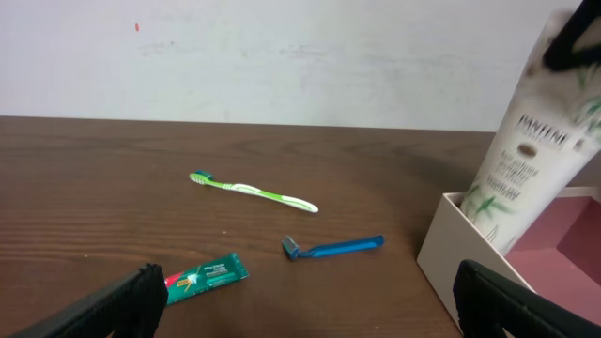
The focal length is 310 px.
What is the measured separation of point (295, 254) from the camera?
0.32 meters

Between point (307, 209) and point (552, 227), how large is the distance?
0.28 metres

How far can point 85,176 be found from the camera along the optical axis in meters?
0.42

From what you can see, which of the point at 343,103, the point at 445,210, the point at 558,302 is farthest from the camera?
the point at 343,103

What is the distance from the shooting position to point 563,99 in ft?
0.65

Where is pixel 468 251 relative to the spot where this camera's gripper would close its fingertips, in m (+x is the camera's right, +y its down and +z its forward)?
(0.138, 0.034, 0.156)

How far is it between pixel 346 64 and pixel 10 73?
0.59 meters

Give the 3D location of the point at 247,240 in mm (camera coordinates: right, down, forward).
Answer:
(-62, 79, 342)

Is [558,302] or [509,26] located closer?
[558,302]

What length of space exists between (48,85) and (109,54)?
0.13m

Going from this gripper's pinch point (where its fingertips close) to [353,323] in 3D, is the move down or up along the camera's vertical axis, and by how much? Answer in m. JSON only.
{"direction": "down", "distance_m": 0.101}

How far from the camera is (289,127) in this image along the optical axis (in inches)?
24.39

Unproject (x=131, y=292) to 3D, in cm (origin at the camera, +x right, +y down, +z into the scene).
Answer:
(-4.4, 3.1, 7.8)

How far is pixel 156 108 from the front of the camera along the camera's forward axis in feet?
1.90

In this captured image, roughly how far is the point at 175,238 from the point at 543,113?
351 millimetres

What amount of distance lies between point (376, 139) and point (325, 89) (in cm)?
14.0

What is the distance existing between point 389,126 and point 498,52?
0.817ft

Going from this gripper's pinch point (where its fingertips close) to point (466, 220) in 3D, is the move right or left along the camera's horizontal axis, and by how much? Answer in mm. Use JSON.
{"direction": "right", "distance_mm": 138}

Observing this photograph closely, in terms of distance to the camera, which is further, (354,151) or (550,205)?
(354,151)

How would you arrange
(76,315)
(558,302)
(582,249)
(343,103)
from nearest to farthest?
(76,315) < (558,302) < (582,249) < (343,103)

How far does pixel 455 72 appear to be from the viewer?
605mm

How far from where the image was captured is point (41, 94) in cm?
54.6

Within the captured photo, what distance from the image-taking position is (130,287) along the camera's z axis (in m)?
0.08

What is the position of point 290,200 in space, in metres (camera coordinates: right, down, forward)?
(-0.016, 0.039, 0.393)

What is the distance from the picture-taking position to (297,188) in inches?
17.22

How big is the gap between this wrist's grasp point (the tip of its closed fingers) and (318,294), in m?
0.21

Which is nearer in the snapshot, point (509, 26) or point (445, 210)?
point (445, 210)
